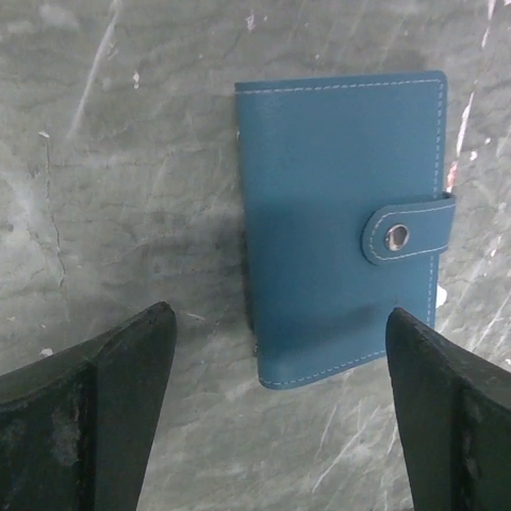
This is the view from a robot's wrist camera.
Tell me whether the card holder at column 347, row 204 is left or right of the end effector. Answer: right
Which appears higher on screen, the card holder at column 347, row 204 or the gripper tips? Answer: the card holder at column 347, row 204
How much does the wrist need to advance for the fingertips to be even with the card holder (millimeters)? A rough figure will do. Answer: 27 mm
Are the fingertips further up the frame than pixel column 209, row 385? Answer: yes
